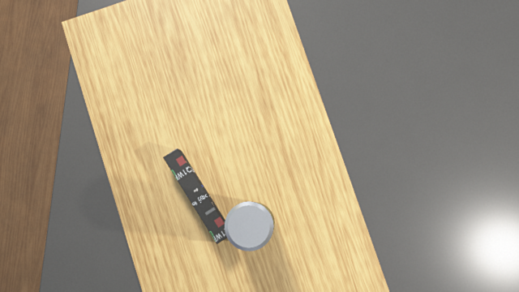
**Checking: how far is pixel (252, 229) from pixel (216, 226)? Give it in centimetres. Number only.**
11.1

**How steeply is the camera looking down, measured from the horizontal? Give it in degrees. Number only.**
84

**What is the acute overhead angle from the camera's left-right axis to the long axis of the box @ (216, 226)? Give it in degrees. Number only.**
57

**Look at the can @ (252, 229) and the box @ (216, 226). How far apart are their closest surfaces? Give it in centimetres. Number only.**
0.4

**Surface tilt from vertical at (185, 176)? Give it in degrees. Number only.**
90

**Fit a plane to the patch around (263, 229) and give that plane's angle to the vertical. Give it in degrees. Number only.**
90

